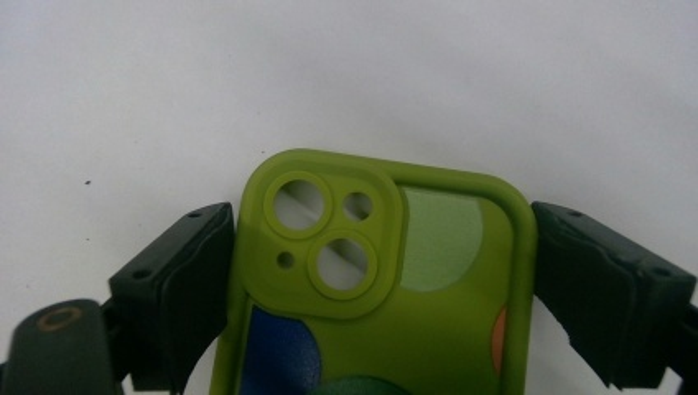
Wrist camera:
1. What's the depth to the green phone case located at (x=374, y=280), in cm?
About 8.8 cm
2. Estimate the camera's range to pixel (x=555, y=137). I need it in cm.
About 10.6 cm
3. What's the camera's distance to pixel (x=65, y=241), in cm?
About 10.3 cm
